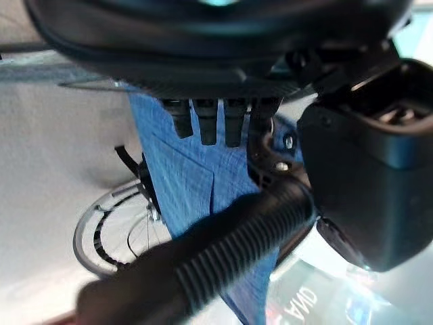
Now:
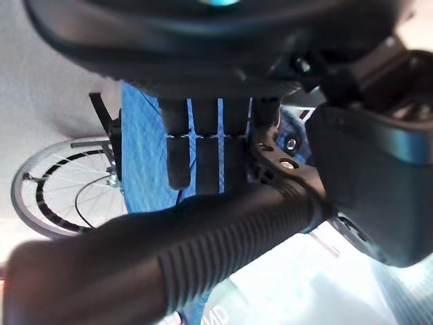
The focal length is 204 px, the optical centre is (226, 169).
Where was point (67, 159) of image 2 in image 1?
[112, 207]
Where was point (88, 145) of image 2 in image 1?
[127, 191]
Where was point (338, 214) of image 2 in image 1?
on the gripper
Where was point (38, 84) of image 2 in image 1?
[71, 152]
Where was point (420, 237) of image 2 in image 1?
on the gripper
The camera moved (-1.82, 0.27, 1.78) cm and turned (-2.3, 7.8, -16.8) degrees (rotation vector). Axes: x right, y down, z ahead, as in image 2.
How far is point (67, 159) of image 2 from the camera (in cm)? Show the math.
In image 1: (112, 207)
Lens distortion: small
Without the rotation = (112, 207) rotated by (2.3, -7.8, 16.8) degrees = (67, 160)
Parallax in y = 160 − 159 = 1 px, too small to triangulate
Depth ≈ 68.5 cm
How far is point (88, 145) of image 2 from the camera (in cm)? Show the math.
In image 1: (127, 191)
Lens distortion: small
Without the rotation = (127, 191) rotated by (2.3, -7.8, 16.8) degrees = (89, 148)
Parallax in y = 148 − 145 = 3 px, too small to triangulate
Depth ≈ 74.0 cm
